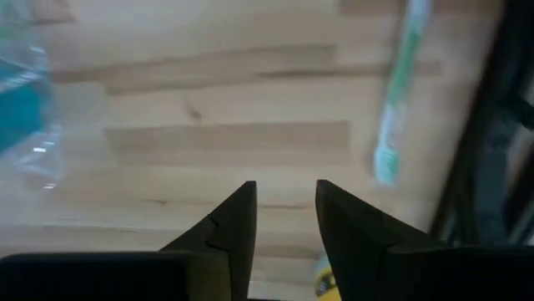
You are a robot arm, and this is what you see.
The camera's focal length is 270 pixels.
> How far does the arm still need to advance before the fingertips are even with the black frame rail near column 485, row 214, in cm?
Estimated 6.8 cm.
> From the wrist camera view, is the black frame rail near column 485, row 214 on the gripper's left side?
no
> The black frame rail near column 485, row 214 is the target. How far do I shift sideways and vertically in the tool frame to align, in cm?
Shift 14.7 cm to the right and 5.6 cm down.
